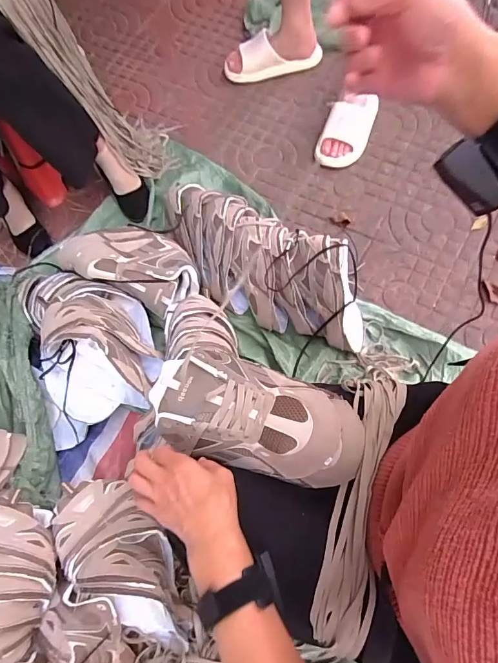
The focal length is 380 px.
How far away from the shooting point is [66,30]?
3.006 ft

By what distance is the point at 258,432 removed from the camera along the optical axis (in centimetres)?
41.9

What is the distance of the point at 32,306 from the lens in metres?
0.845

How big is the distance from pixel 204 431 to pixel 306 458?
4.75 inches

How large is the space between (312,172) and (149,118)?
0.495m

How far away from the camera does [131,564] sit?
1.778 ft

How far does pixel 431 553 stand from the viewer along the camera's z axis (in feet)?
0.653

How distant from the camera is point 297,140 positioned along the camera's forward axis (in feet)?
3.978

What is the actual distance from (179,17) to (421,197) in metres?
0.973

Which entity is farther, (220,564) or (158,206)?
(158,206)

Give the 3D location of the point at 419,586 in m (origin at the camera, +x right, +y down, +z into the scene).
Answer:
(0.104, 0.156, 0.203)

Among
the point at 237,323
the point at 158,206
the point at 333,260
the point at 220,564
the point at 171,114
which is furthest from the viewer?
the point at 171,114

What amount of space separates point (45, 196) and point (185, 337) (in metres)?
0.658

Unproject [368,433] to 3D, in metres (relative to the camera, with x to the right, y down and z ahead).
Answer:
(0.137, 0.123, 0.421)

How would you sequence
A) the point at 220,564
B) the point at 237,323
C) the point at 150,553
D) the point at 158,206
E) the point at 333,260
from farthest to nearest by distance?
the point at 158,206, the point at 237,323, the point at 333,260, the point at 150,553, the point at 220,564

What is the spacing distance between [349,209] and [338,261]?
0.328m

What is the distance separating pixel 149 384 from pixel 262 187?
25.65 inches

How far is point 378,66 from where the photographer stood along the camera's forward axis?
1.359ft

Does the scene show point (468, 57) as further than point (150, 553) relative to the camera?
No

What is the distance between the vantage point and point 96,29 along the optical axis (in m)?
1.417

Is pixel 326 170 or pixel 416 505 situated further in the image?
pixel 326 170

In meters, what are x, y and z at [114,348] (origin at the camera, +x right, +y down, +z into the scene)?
(-0.248, 0.046, 0.721)

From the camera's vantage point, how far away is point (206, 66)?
1363 millimetres
